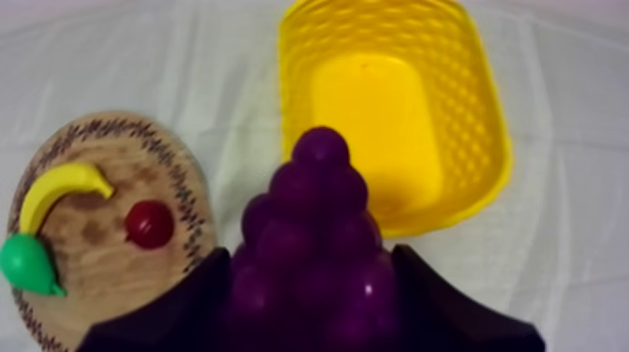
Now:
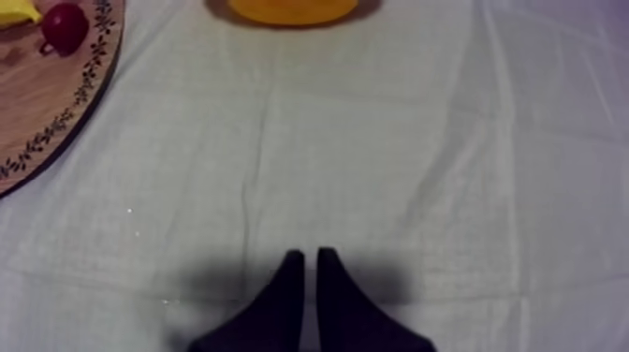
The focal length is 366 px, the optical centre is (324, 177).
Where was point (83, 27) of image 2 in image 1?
[169, 224]
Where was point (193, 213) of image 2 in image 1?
out of view
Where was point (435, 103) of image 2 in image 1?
[505, 290]
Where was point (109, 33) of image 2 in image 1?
[200, 233]
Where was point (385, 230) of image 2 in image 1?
out of view
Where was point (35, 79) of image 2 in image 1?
[129, 267]
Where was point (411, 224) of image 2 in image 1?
out of view
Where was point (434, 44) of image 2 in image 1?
[512, 224]
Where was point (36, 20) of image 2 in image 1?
[108, 193]
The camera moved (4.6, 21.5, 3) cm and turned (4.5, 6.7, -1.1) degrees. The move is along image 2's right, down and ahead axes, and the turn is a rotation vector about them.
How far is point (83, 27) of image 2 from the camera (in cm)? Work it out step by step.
In image 1: (169, 224)
Lens distortion: too large to triangulate
Depth ≈ 27.6 cm
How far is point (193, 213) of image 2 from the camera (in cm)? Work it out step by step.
In image 1: out of view, so can't triangulate
Depth ≈ 25.6 cm
